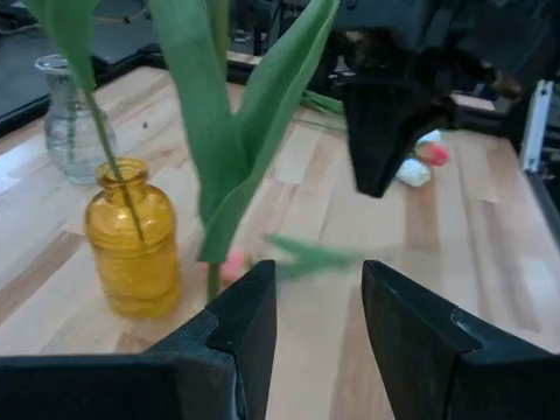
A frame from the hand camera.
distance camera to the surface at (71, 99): 406 millimeters.
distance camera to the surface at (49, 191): 431 millimeters.
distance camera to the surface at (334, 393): 278 millimeters.
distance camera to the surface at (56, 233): 381 millimeters.
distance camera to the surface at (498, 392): 48 millimeters.
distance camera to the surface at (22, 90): 2575 millimeters.
